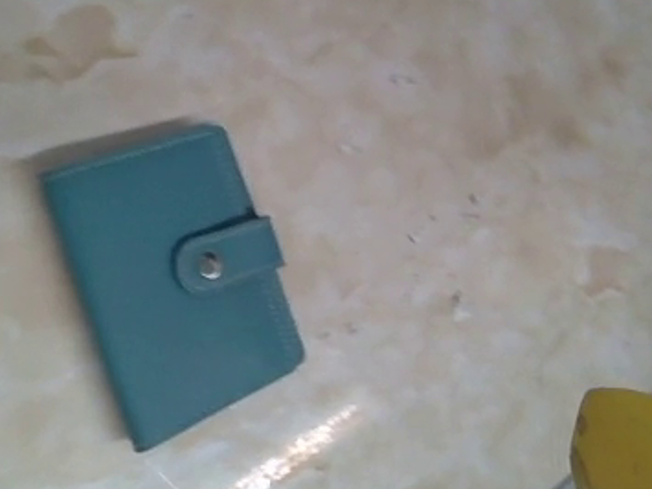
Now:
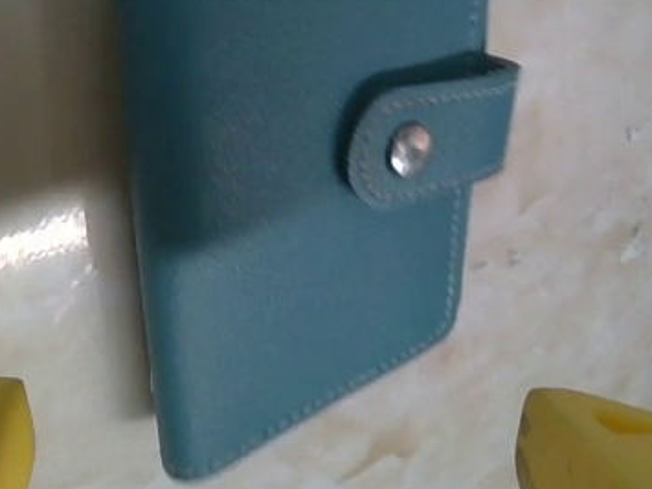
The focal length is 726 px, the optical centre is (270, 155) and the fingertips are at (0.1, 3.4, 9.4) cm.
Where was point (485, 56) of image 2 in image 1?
[252, 216]
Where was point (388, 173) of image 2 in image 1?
[202, 278]
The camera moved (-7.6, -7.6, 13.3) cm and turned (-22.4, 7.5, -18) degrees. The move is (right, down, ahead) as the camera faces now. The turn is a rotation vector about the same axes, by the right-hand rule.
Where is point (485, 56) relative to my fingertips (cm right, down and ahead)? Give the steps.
Match in image 1: (252, 216)
Lens distortion: small
Without the rotation = (252, 216) rotated by (22.4, -7.5, 18) degrees = (181, -97)
Parallax in x = 181 - 485 = -304 px
Pixels from centre = 181 - 270 = -89 px
Depth = (focal length * move right - pixels from centre * move ahead) / parallax = (726 * (-7.6) - (-89) * 13.3) / (-304) = (-5517.6 - (-1183.7)) / (-304) = -4333.9 / (-304) = 14.3 cm
Right of the camera = (x - centre x) * depth / focal length = (485 - 270) * 14.3 / 726 = 4.2 cm
Down from the camera = (y - centre y) * depth / focal length = (56 - 155) * 14.3 / 726 = -1.9 cm
Offset = (right, down, depth) - fingertips = (4.2, -1.9, 14.3) - (0.1, 3.4, 9.4) = (4.1, -5.3, 4.9) cm
Is that point where the fingertips would close? no
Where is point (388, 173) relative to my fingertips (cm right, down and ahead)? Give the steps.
Match in image 1: (202, 278)
Lens distortion: small
Without the rotation = (202, 278) rotated by (22.4, -7.5, 18) degrees = (112, -50)
Parallax in x = 112 - 388 = -276 px
Pixels from centre = 112 - 270 = -158 px
Depth = (focal length * move right - pixels from centre * move ahead) / parallax = (726 * (-7.6) - (-158) * 13.3) / (-276) = (-5517.6 - (-2101.4)) / (-276) = -3416.2 / (-276) = 12.4 cm
Right of the camera = (x - centre x) * depth / focal length = (388 - 270) * 12.4 / 726 = 2.0 cm
Down from the camera = (y - centre y) * depth / focal length = (173 - 155) * 12.4 / 726 = 0.3 cm
Offset = (right, down, depth) - fingertips = (2.0, 0.3, 12.4) - (0.1, 3.4, 9.4) = (1.9, -3.1, 3.0) cm
Is that point where the fingertips would close? no
